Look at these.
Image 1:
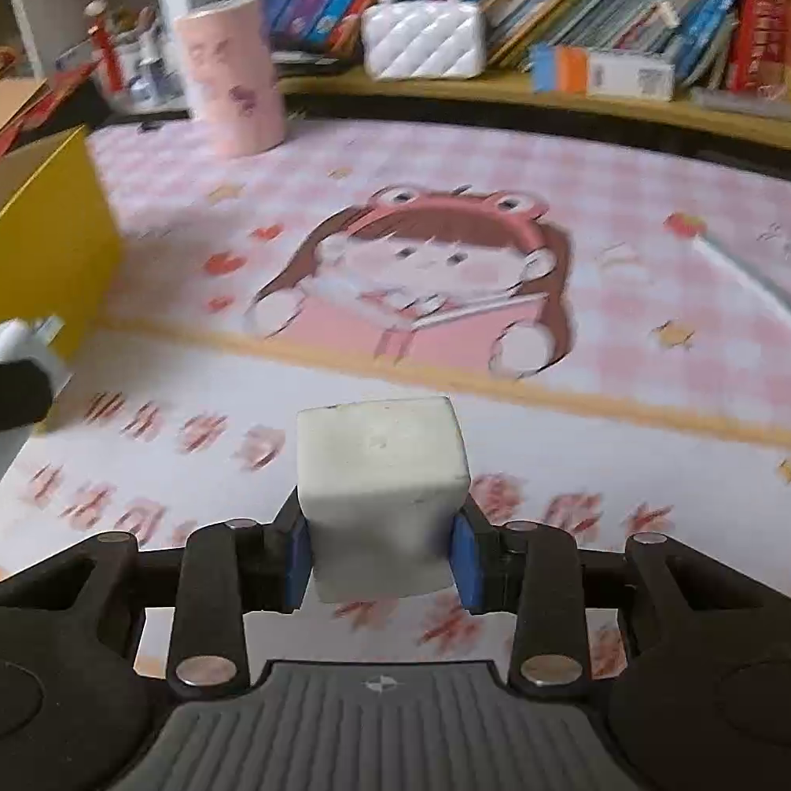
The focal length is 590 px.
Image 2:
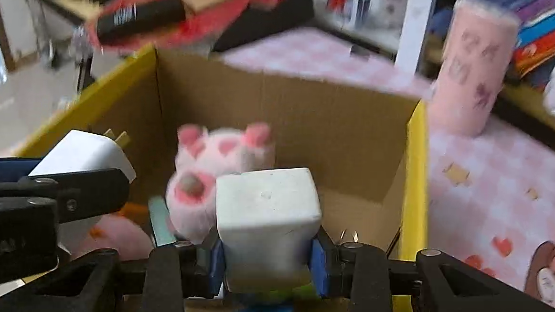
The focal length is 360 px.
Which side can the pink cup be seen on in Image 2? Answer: right
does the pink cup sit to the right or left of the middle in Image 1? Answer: left
